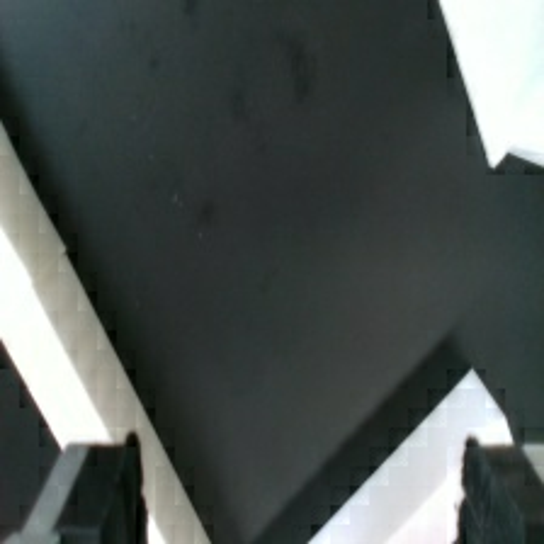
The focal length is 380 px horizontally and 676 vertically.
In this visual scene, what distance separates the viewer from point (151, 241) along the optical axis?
0.628 ft

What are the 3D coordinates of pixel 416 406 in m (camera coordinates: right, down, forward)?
(0.077, 0.043, 0.212)

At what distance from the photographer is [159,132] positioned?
0.600ft

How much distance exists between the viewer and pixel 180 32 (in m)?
0.176

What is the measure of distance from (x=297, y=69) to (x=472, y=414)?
13.1cm

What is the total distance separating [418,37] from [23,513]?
25.1 cm

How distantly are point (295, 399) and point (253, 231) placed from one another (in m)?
0.057

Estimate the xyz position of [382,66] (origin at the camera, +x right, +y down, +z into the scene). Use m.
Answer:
(0.051, -0.054, 0.182)

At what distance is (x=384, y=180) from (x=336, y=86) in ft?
0.119

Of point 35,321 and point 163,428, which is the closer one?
point 35,321

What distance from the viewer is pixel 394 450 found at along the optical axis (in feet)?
0.706

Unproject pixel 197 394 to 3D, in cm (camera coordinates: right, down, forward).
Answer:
(-4.2, 3.8, 20.5)

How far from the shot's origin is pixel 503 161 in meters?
0.192

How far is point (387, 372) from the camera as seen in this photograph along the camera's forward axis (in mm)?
208

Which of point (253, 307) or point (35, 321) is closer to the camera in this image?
point (35, 321)

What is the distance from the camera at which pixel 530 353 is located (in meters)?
0.210

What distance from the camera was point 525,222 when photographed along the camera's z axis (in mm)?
198

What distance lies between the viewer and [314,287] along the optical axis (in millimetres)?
199

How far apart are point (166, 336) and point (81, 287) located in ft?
0.141

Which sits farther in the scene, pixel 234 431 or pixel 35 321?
pixel 234 431

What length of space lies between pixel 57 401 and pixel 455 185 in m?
0.196
